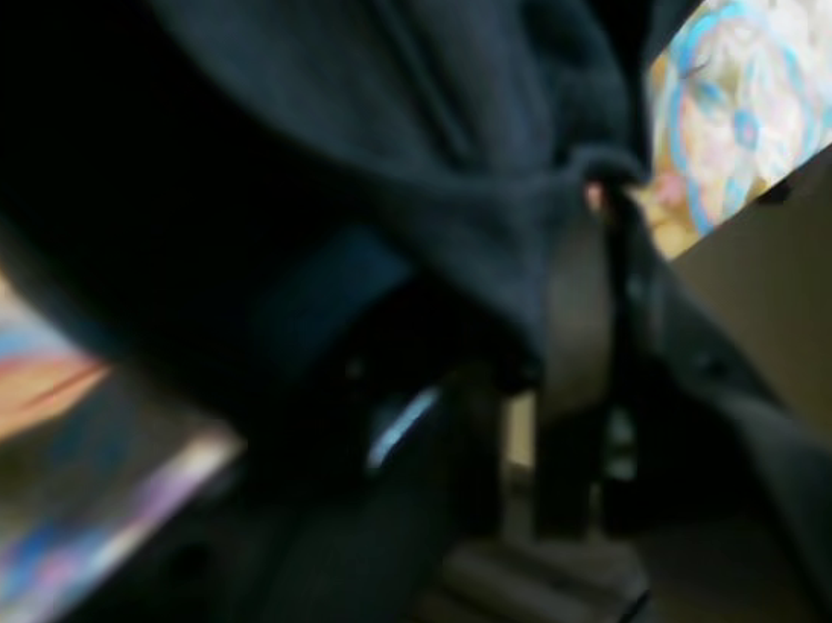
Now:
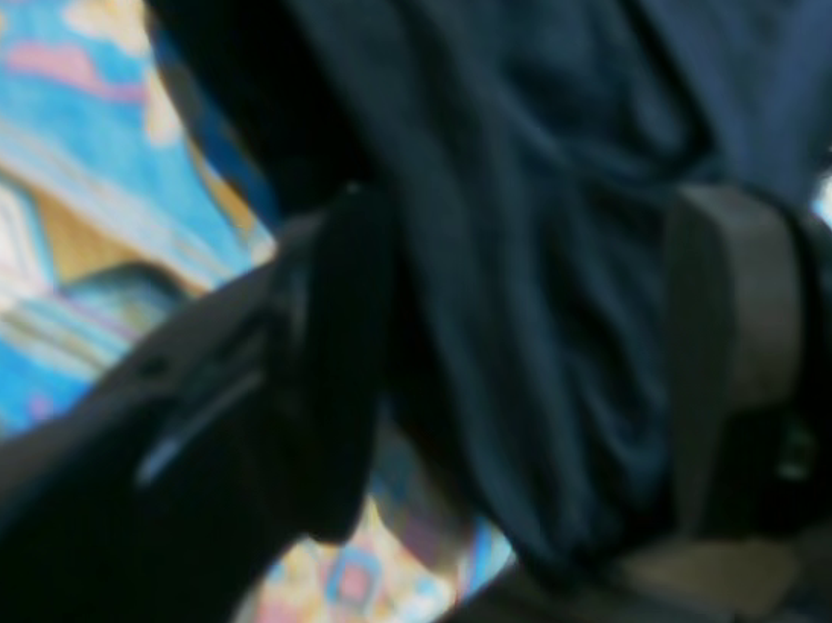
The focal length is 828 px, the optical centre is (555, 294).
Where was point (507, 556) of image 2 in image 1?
hidden
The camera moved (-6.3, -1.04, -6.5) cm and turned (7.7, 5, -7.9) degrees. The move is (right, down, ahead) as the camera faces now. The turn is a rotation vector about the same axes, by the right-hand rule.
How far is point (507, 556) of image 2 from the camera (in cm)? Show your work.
Match in image 1: hidden, so can't triangulate
Depth ≈ 23.5 cm
